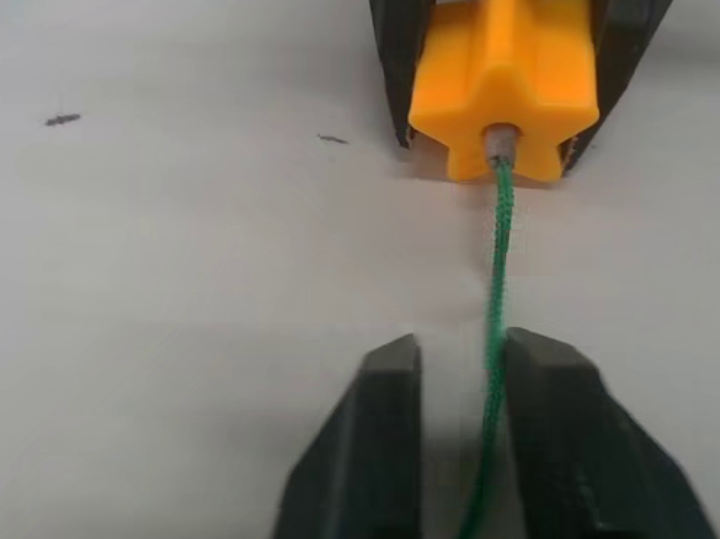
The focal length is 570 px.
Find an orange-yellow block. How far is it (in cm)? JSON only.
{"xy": [508, 55], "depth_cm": 9.5}
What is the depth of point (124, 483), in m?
0.095
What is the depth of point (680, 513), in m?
0.063
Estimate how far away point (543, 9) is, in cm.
10.8
